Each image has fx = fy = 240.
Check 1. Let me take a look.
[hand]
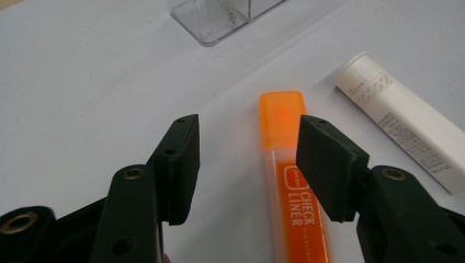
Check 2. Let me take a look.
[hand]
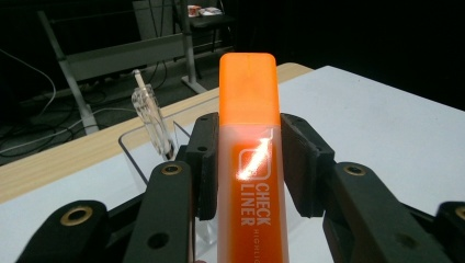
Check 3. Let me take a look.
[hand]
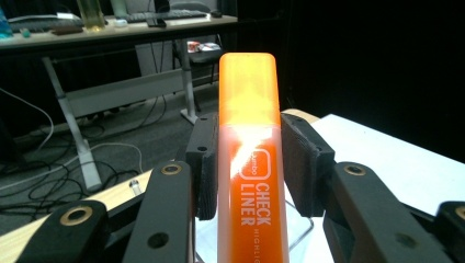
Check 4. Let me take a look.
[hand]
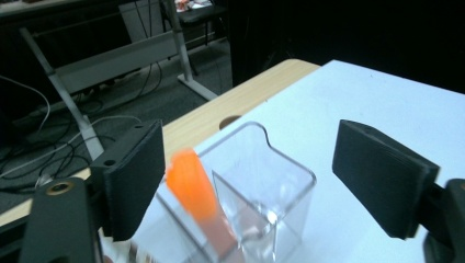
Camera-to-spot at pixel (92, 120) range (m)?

1.596

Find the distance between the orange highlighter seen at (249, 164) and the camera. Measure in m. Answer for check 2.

0.089

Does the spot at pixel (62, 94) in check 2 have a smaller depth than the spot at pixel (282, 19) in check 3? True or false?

false

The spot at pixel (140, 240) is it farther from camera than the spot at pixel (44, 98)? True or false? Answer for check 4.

false

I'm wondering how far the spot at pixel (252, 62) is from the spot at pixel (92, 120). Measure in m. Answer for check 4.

1.132

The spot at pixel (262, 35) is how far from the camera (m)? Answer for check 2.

1.361

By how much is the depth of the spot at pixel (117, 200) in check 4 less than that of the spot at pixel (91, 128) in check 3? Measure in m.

1.713

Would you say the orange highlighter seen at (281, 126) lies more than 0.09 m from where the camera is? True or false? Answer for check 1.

true

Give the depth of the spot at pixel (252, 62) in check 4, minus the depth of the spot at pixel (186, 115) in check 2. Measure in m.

1.159

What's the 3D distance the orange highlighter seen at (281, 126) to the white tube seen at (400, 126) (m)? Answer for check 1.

0.065

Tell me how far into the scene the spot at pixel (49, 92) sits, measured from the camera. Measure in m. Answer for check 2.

1.666

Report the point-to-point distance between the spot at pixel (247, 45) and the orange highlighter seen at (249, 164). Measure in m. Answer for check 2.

1.464

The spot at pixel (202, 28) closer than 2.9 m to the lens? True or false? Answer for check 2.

true

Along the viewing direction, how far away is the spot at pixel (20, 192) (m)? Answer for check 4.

1.146

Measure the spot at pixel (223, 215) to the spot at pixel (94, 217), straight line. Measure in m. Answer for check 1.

0.078

